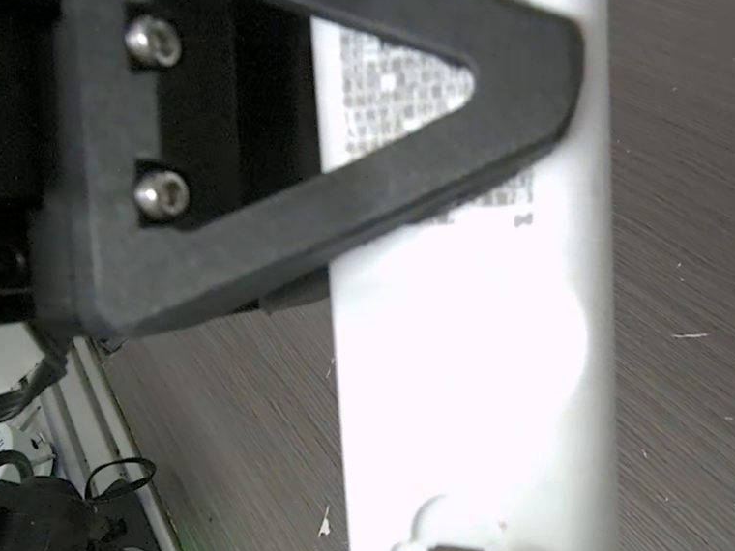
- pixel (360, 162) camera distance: 9.7cm.
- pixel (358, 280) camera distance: 11.0cm.
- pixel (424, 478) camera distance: 10.8cm.
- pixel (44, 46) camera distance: 10.7cm.
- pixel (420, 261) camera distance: 10.4cm.
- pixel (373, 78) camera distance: 10.5cm.
